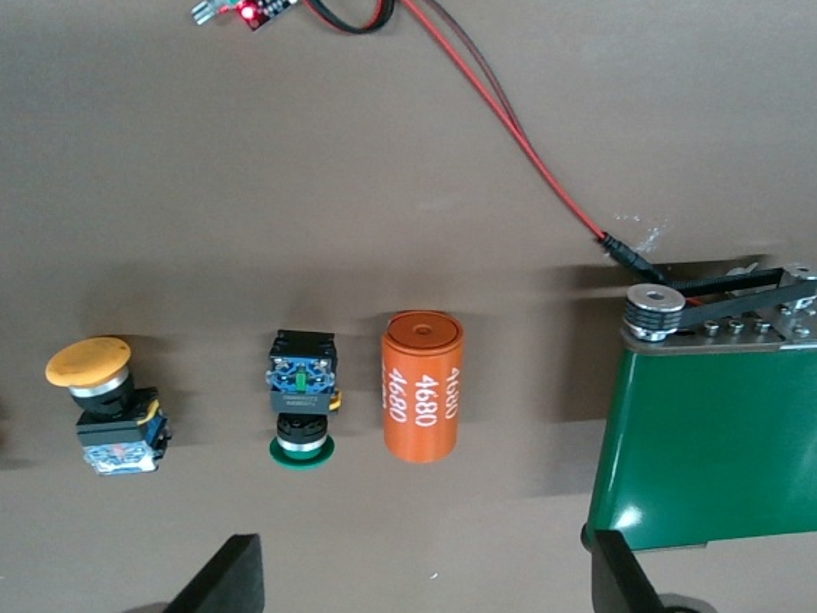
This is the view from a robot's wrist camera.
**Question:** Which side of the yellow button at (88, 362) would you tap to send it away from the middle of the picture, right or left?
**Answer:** right

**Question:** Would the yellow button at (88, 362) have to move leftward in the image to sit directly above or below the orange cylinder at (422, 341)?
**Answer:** no

